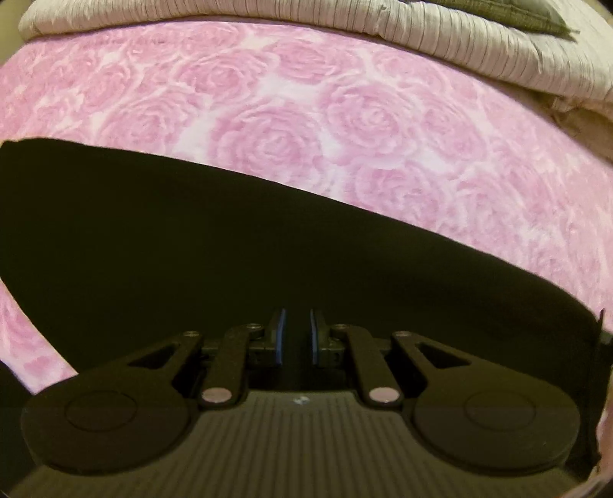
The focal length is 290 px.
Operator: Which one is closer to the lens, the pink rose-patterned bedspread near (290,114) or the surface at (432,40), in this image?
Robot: The pink rose-patterned bedspread near (290,114)
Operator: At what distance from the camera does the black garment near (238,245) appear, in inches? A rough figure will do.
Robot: Approx. 8 in
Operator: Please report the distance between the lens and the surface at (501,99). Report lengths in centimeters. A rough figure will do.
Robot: Approx. 36 cm
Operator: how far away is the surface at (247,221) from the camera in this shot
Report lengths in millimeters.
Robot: Approx. 211 mm
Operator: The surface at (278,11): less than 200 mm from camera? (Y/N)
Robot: N
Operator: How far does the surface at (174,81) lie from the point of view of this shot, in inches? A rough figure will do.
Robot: Approx. 11 in
